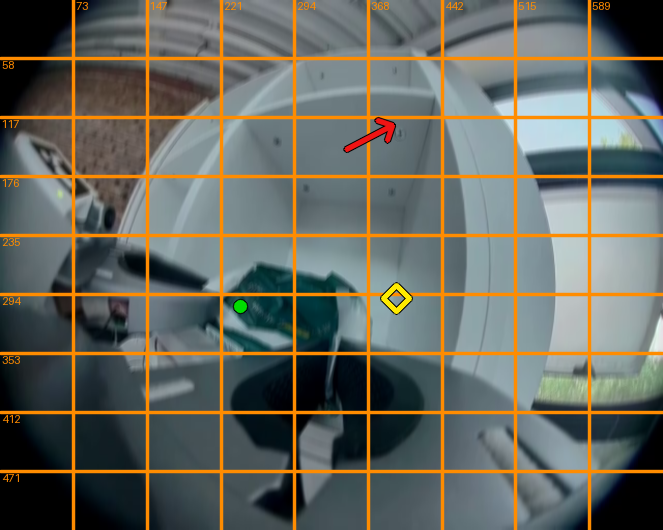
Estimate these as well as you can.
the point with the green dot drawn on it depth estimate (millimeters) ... 133
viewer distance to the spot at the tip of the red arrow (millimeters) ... 150
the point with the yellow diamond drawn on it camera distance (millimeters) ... 268
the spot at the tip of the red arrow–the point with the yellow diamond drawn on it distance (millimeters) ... 267
